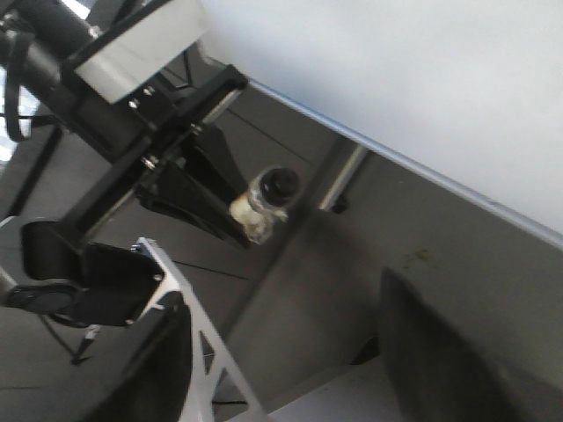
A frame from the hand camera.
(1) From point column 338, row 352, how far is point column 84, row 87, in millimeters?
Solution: I'd say 1073 mm.
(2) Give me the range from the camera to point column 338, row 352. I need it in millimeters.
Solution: 1162 mm from the camera.
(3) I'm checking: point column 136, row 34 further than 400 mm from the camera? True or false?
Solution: false
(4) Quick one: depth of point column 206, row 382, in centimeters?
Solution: Roughly 57.2 cm.
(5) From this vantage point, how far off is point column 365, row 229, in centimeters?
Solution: The depth is 122.2 cm.
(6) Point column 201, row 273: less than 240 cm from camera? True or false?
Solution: true
